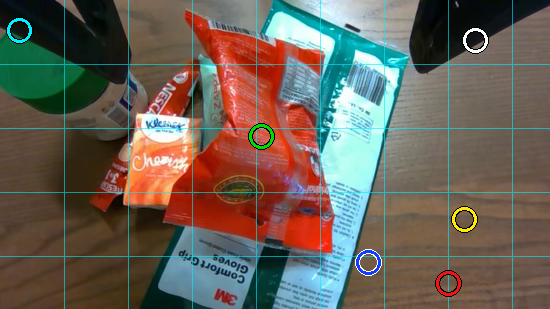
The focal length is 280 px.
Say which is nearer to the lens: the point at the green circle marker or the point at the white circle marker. The point at the white circle marker.
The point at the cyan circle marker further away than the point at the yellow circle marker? No.
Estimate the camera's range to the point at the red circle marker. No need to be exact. 22 cm.
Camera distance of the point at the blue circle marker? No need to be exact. 22 cm.
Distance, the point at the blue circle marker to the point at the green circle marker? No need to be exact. 14 cm.
